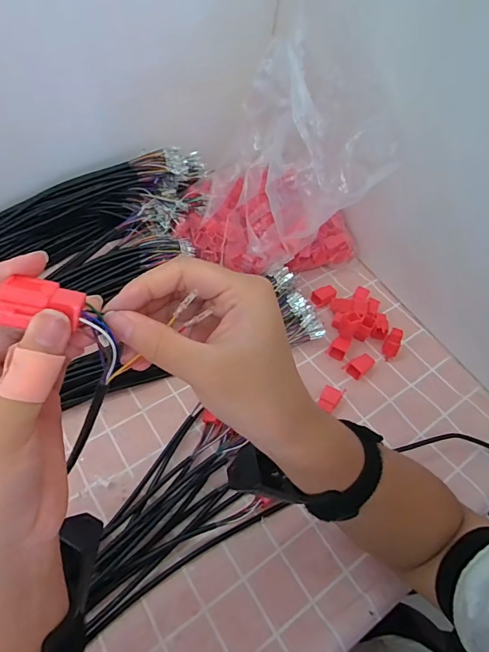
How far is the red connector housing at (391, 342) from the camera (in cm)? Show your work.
Edge pixels: (397, 328), (386, 360)
True size ≈ 4.1 cm
Apparent size = √((397 − 386)² + (360 − 328)²) = 34 px
Focal length ≈ 410 px
Depth = focal length × true size / apparent size = 410 × 4.1 / 34 = 49.4 cm
